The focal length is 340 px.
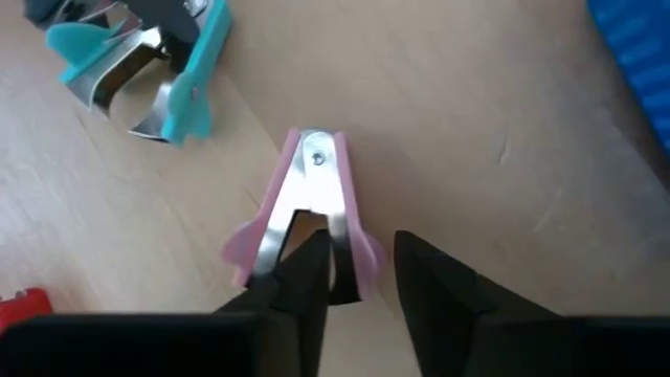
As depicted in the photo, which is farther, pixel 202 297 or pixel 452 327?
pixel 202 297

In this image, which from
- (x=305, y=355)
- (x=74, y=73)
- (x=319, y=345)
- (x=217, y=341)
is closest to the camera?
(x=217, y=341)

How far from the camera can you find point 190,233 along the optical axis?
12.7 cm

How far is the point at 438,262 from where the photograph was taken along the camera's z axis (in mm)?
80

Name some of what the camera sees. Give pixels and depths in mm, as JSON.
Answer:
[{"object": "teal staple remover", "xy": [193, 92], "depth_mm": 108}, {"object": "pink staple remover", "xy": [306, 204], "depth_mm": 109}]

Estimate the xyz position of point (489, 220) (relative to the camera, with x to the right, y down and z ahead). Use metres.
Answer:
(0.052, 0.011, 0.112)

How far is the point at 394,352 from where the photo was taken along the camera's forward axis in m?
0.117

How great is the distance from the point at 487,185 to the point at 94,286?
153 mm

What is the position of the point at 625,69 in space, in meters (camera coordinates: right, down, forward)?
(0.088, -0.035, 0.101)

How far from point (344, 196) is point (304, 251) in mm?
27

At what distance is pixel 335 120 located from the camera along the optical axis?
118 mm

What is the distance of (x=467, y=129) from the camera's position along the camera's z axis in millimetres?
112

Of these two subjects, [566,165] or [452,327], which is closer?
[452,327]

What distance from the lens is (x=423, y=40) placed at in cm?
11.3

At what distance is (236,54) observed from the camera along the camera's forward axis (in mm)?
123

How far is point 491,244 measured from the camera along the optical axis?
0.112 metres
